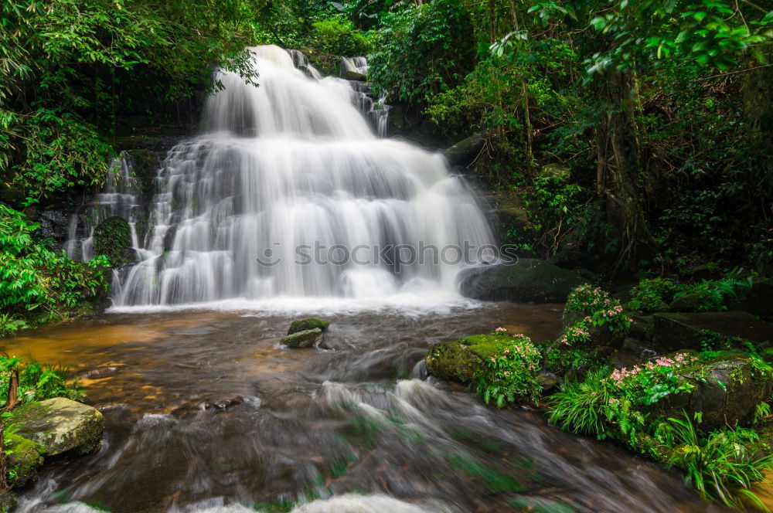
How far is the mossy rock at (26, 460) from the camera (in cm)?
265.2
